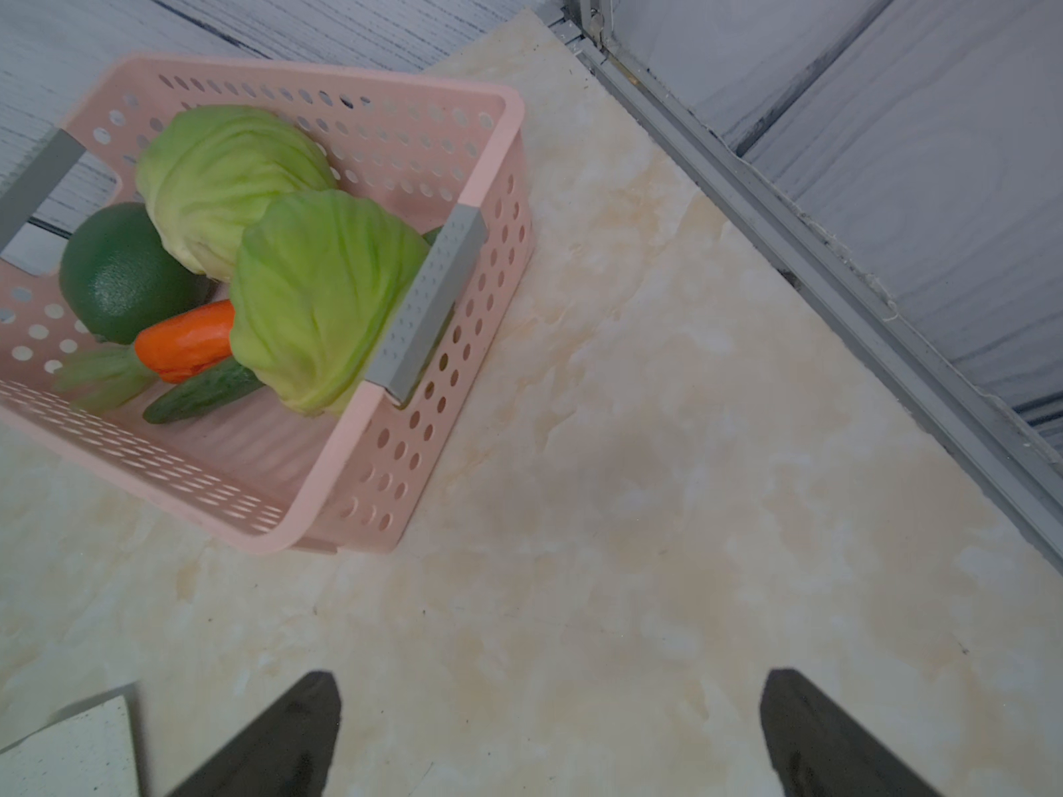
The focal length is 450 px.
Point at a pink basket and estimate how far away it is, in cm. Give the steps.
Location: (279, 479)
Endpoints: (28, 158), (479, 367)
Size in the image = √((479 − 28)² + (367 − 158)²) = 497 px
Physical size ≈ 27.8 cm
Depth = focal length × physical size / size in the image = 450 × 27.8 / 497 = 25.2 cm
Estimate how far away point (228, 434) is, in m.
0.258
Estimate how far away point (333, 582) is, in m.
0.220
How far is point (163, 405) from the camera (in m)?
0.252
